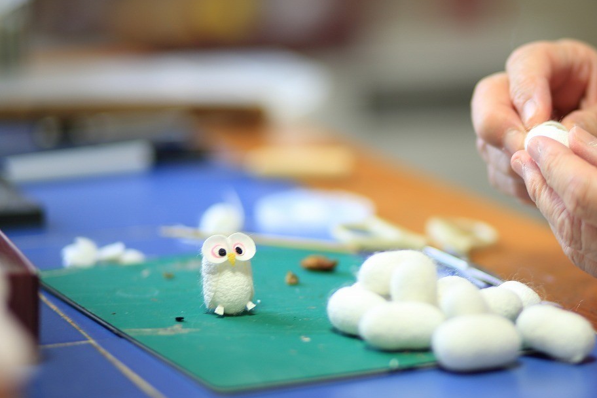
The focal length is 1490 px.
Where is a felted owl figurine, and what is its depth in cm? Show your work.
Pixel: (228, 273)
Edge pixels: (228, 237), (228, 314)
Size in pixels = 314 - 237 = 77 px
Physical size: about 3.1 cm
Depth = focal length * physical size / size in pixels = 1490 * 3.1 / 77 = 60.0 cm
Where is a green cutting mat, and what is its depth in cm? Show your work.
Pixel: (232, 340)
Edge pixels: (41, 279), (433, 360)
Size in pixels = sqrt((433 - 41)^2 + (360 - 279)^2) = 400 px
Physical size: about 15.9 cm
Depth = focal length * physical size / size in pixels = 1490 * 15.9 / 400 = 59.2 cm
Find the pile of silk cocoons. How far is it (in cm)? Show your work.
Pixel: (454, 315)
Edge pixels: (331, 295), (595, 341)
Size in pixels = sqrt((595 - 331)^2 + (341 - 295)^2) = 268 px
Physical size: about 10.1 cm
Depth = focal length * physical size / size in pixels = 1490 * 10.1 / 268 = 56.2 cm
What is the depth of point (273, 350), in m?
0.563
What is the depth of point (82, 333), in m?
0.591
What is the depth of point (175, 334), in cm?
58.2
